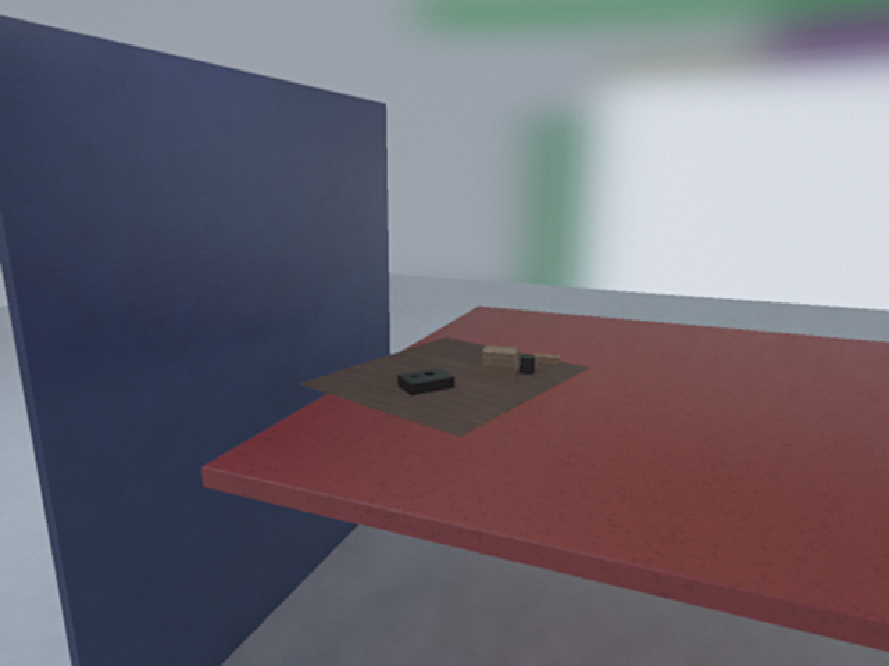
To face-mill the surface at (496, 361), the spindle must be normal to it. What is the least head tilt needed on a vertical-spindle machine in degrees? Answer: 90
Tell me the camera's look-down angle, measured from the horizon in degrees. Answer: 15
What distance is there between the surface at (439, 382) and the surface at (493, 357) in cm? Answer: 13.7
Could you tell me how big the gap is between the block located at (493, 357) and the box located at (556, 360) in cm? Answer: 5.1
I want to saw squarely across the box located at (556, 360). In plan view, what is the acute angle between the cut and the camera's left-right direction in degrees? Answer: 77
